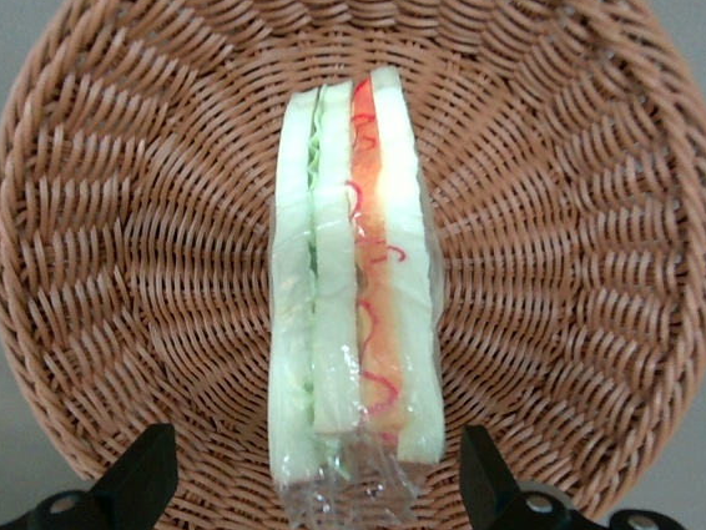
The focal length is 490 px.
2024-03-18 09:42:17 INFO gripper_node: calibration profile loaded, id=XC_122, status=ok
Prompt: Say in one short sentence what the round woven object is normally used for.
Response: It is normally used for holding or carrying things, such as food.

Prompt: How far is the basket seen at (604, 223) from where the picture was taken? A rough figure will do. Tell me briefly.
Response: Close to 209 millimeters.

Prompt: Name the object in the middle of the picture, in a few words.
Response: A sandwich in clear plastic wrap

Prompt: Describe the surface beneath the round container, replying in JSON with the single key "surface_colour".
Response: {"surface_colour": "grey"}

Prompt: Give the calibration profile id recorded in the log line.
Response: XC_122

